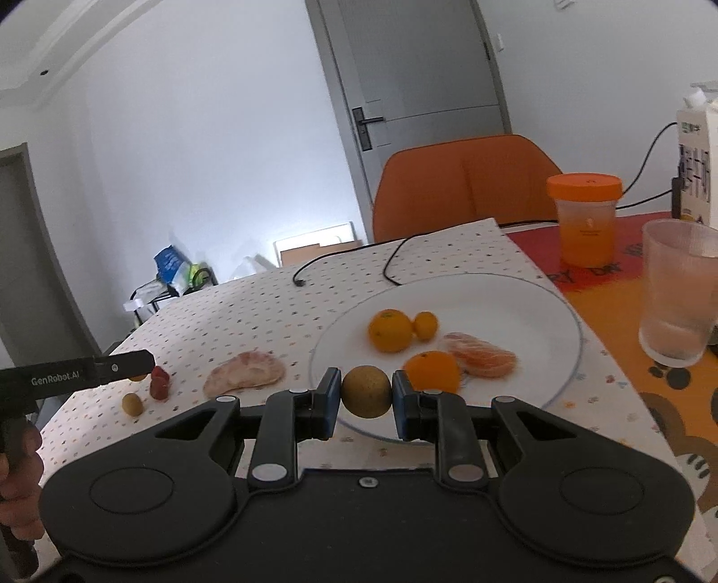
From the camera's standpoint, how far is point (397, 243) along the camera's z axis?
1.908 feet

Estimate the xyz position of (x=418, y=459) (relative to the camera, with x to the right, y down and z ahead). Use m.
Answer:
(0.031, 0.102, 0.193)

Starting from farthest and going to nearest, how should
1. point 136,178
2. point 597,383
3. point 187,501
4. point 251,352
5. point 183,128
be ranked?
point 136,178
point 183,128
point 251,352
point 597,383
point 187,501

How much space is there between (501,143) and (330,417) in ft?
2.610

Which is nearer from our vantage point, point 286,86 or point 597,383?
point 597,383

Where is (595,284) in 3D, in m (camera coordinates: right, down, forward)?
(0.258, -0.014, 0.321)

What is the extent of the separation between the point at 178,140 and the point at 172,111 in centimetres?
19.8

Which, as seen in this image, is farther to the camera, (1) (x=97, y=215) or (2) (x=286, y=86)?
(1) (x=97, y=215)

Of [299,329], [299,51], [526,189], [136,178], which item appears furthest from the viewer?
[136,178]

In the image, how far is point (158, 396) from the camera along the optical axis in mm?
306

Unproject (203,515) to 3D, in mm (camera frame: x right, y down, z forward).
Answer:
(-27, 35, 41)

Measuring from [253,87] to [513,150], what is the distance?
1471mm

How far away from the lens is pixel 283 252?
1.823 m

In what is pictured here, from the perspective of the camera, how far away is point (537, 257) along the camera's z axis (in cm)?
41.7

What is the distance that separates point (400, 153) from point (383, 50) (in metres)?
1.085

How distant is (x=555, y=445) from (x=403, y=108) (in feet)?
5.692

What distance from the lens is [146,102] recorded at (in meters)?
1.485

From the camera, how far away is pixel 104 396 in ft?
1.126

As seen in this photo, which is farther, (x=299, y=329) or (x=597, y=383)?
(x=299, y=329)

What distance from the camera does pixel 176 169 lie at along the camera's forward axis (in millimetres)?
1679

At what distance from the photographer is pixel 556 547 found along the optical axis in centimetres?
3.3

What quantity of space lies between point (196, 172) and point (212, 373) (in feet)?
5.929

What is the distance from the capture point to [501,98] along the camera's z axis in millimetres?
1411
